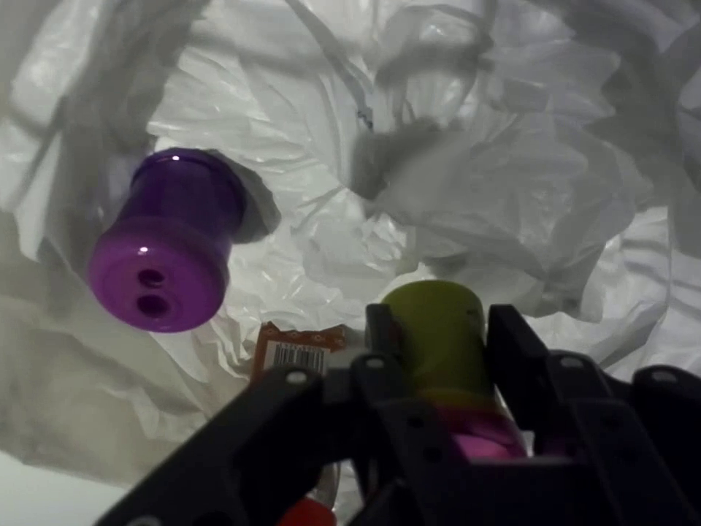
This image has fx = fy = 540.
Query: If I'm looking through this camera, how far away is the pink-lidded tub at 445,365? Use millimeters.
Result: approx. 150 mm
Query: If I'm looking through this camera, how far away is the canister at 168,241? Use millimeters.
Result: approx. 172 mm
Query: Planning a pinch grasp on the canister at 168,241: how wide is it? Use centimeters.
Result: approx. 3.8 cm
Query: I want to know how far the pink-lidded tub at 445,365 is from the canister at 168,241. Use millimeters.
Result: approx. 95 mm
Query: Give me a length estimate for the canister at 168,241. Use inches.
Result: approx. 2.7 in
